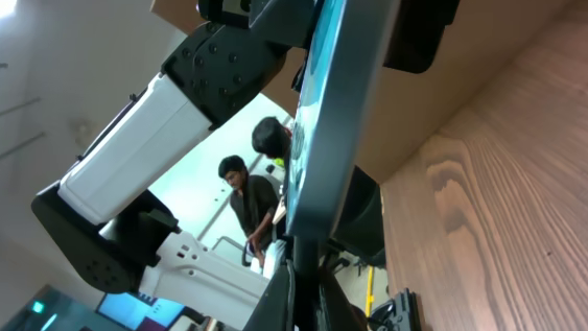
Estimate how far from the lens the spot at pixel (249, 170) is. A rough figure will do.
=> Approx. 2.9 metres
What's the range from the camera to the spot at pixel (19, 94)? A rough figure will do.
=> Approx. 2.7 metres
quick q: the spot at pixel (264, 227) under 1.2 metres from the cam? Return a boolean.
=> False
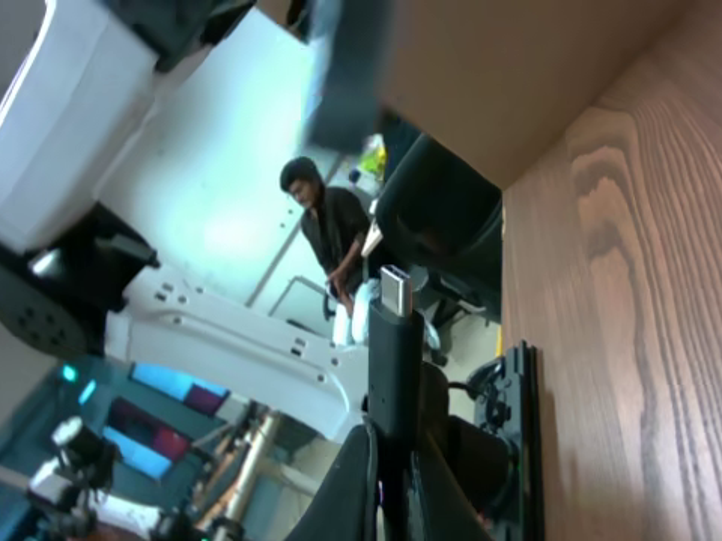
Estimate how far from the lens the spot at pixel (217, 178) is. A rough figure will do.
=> Approx. 3.1 metres
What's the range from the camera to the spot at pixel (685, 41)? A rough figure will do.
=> Approx. 0.6 metres
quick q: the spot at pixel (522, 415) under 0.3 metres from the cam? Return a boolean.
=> False
